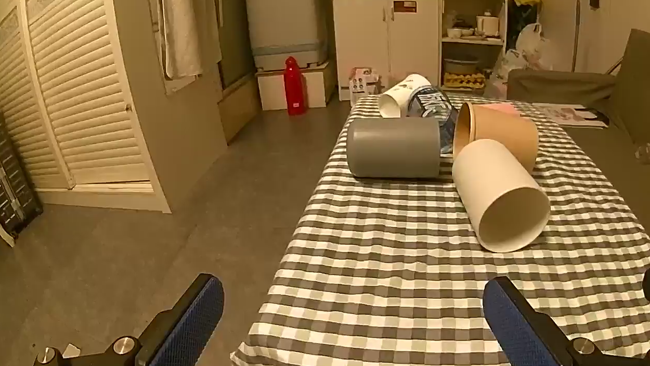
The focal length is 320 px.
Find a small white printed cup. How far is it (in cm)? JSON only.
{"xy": [403, 94], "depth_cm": 49.4}
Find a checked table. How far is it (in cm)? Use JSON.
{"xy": [390, 300], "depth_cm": 23.1}
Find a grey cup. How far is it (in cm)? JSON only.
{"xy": [395, 149], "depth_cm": 34.5}
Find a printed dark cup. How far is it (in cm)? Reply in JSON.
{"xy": [432, 104], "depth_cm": 41.1}
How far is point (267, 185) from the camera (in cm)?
136.7
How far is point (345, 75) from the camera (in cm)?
214.6
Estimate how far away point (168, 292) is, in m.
0.86
